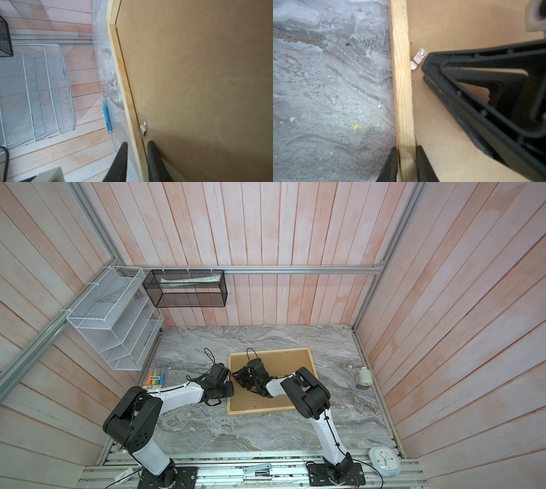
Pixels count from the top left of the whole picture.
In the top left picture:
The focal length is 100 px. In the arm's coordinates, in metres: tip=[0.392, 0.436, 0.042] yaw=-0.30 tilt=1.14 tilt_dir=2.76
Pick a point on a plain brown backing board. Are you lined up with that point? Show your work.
Plain brown backing board: at (204, 78)
Going straight down, the gripper lands at: (146, 142)
Gap right in the image ≈ 0.037 m
Gap up in the image ≈ 0.071 m
Image right, in the arm's axes = (cos(yaw), sin(yaw)) = (cos(-0.30), sin(-0.30)) = (0.955, -0.296)
Image up, in the arm's axes = (-sin(yaw), cos(yaw)) = (0.296, 0.955)
Move = gap right × image right + gap up × image up = 0.037 × (0.955, -0.296) + 0.071 × (0.296, 0.955) = (0.056, 0.057) m
Target = tip + move = (0.392, 0.436) + (0.056, 0.057) = (0.448, 0.493) m
Length of the move = √(0.056² + 0.057²) = 0.080 m
Lined up (within 0.02 m)? 0.080 ≥ 0.02, so no
